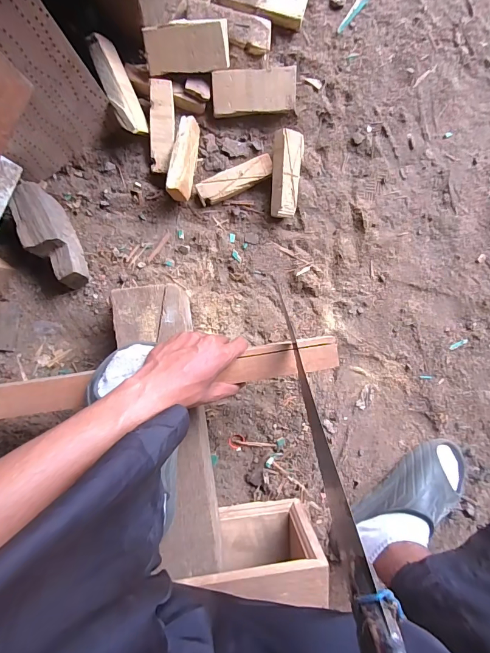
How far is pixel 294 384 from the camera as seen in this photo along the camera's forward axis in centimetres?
61.2

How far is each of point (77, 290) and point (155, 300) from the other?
14.8cm

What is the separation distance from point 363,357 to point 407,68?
477mm

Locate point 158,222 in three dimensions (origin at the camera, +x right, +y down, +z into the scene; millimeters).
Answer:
(-140, -169, 563)

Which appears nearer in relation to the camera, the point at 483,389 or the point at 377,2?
the point at 377,2

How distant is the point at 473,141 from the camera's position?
59.3cm

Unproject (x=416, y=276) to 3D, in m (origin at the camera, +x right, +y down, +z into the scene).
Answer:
(0.302, -0.088, 0.613)

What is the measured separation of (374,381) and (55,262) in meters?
0.56

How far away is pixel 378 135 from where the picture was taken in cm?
57.5

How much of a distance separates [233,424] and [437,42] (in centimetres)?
70.6

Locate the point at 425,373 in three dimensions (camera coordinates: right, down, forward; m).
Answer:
(0.329, 0.086, 0.635)

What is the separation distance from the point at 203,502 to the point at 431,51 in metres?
0.78

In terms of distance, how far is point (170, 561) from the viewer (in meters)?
0.50

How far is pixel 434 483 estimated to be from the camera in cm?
59.9

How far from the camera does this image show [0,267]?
50.6 cm

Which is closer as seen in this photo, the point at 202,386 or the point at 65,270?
the point at 202,386

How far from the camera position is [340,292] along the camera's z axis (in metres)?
0.61

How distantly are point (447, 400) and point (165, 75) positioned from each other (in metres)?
0.71

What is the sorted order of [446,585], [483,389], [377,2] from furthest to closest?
[483,389] > [377,2] > [446,585]

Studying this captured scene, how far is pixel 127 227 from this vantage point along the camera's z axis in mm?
558

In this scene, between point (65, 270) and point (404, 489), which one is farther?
point (404, 489)

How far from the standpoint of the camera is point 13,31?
36.8cm

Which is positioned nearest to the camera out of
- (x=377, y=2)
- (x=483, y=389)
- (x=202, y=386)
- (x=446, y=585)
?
(x=202, y=386)
